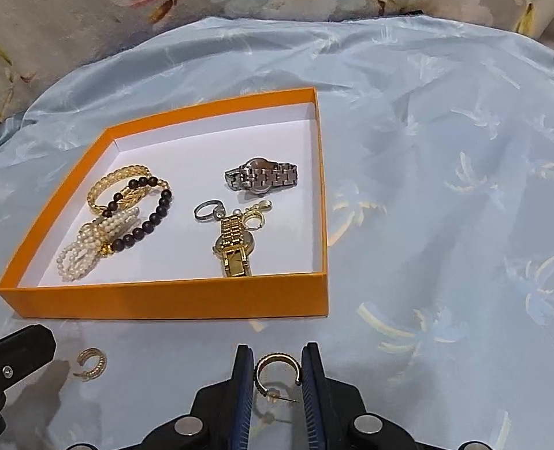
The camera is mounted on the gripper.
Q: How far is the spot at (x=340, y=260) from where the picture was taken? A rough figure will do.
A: It's about 7 in away.
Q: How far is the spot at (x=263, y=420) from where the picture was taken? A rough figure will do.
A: It's about 5 in away.
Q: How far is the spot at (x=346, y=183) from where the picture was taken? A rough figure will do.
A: It's about 9 in away.
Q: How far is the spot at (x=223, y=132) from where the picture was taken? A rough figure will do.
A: It's about 13 in away.
